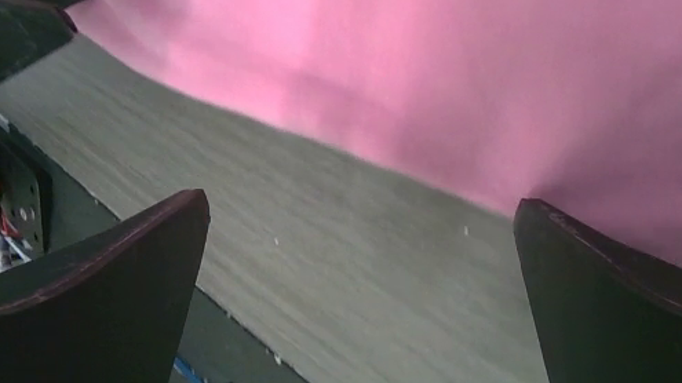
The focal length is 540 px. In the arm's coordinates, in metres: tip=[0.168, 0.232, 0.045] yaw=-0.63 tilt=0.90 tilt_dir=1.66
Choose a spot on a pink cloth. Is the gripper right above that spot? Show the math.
Pink cloth: pixel (509, 6)
Where the gripper would land: (423, 181)
Offset right in the image ≈ 0.027 m
Offset up in the image ≈ 0.054 m
Image right, in the arm's axes = (cos(yaw), sin(yaw)) = (cos(-0.63), sin(-0.63)) = (0.808, -0.589)
Image up, in the arm's axes = (-sin(yaw), cos(yaw)) = (0.589, 0.808)
Move = offset right * image right + offset up * image up = 0.027 * (0.808, -0.589) + 0.054 * (0.589, 0.808) = (0.054, 0.028) m
New position = tip + move = (0.168, 0.232) + (0.054, 0.028) = (0.222, 0.260) m
Distance to move = sqrt(0.054^2 + 0.028^2) = 0.061 m
Lined up (within 0.02 m)? 0.061 >= 0.02, so no
